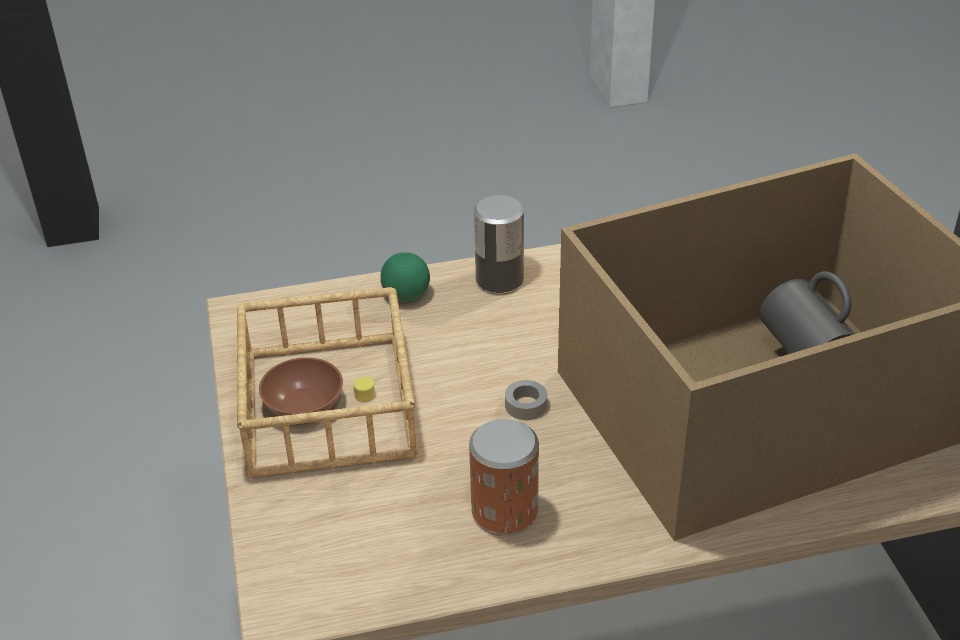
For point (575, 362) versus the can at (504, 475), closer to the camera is the can at (504, 475).
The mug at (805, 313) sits 1.48m from the camera.
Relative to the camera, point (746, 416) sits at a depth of 1.27m.
